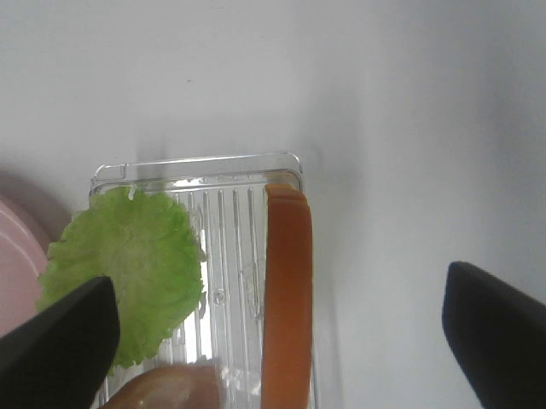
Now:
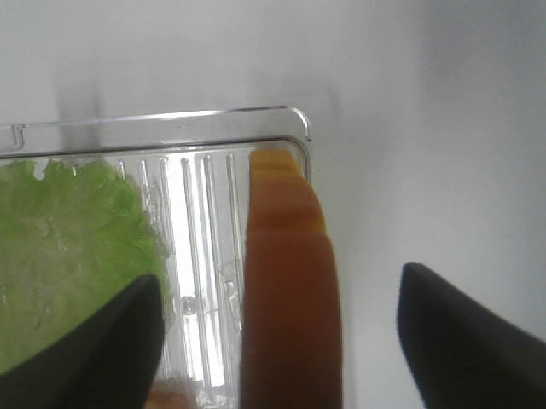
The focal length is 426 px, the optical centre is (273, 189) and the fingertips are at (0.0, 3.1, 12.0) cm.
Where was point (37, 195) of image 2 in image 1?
[127, 210]
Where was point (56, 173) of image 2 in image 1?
[138, 197]
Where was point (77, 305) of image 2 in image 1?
[142, 292]
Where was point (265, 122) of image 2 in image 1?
[274, 163]
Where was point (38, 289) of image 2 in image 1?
[120, 276]
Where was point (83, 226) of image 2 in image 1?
[150, 235]
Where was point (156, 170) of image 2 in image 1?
[200, 199]
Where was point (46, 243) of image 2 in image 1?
[128, 244]
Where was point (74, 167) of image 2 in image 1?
[147, 195]
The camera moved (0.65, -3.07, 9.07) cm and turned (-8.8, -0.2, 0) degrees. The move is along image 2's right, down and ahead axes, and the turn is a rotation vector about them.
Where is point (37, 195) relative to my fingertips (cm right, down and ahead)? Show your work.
Same point in image 1: (127, 210)
Lens distortion: small
With the camera's turn undone = (127, 210) rotated by (8.8, 0.2, 0) degrees = (128, 144)
Parallax in x = 128 - 37 = 91 px
Pixels from centre = 128 - 273 = -145 px
Depth = (focal length * move right - pixels from centre * move ahead) / parallax = (426 * 0.65 - (-145) * 9.07) / 91 = (276.9 - (-1315.15)) / 91 = 1592.05 / 91 = 17.5 cm
Right of the camera ≈ -9.5 cm
Down from the camera ≈ 0.3 cm
Offset = (right, down, depth) - fingertips = (-9.5, 0.3, 17.5) - (0.0, 3.1, 12.0) = (-9.5, -2.8, 5.5) cm
Would closing now pinch that exact spot? no
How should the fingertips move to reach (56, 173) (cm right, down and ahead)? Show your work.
Same point in image 1: (138, 197)
Lens distortion: small
With the camera's turn undone = (138, 197) rotated by (8.8, 0.2, 0) degrees = (138, 131)
Parallax in x = 138 - 56 = 82 px
Pixels from centre = 138 - 273 = -135 px
Depth = (focal length * move right - pixels from centre * move ahead) / parallax = (426 * 0.65 - (-135) * 9.07) / 82 = (276.9 - (-1224.45)) / 82 = 1501.35 / 82 = 18.3 cm
Right of the camera = (x - centre x) * depth / focal length = (56 - 273) * 18.3 / 426 = -9.3 cm
Down from the camera = (y - centre y) * depth / focal length = (173 - 189) * 18.3 / 426 = -0.7 cm
Offset = (right, down, depth) - fingertips = (-9.3, -0.7, 18.3) - (0.0, 3.1, 12.0) = (-9.3, -3.8, 6.3) cm
Would closing now pinch that exact spot? no
